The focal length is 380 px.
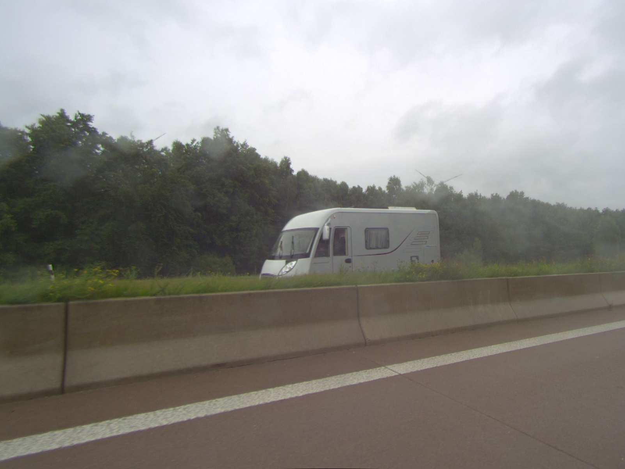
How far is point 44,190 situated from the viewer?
3769 centimetres

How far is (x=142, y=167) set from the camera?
41001 mm

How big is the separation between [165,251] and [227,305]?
39.0 meters

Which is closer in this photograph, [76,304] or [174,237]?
[76,304]

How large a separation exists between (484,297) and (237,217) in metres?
46.6

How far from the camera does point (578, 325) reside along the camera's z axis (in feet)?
21.4

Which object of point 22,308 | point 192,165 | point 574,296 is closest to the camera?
point 22,308

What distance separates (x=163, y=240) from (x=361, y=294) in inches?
1595

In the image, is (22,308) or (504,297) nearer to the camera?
(22,308)

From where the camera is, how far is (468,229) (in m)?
13.5

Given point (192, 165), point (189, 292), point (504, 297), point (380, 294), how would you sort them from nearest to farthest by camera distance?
point (189, 292) < point (380, 294) < point (504, 297) < point (192, 165)

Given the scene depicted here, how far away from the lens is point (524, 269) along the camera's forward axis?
311 inches

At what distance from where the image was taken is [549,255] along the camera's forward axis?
11084 mm

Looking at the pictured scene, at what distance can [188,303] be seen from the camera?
4.48 metres

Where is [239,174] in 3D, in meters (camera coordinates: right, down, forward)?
(-9.72, -7.72, 52.08)

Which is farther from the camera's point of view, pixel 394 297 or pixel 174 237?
pixel 174 237

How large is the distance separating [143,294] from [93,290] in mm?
489

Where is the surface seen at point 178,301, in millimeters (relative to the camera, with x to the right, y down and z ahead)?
(-1501, 721, 4408)

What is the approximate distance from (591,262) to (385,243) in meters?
5.50

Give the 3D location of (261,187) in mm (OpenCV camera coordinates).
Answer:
(-7787, -6921, 59287)

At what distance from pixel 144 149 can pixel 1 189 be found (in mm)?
14126

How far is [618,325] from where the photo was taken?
6544mm

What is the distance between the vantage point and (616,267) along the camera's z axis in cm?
990
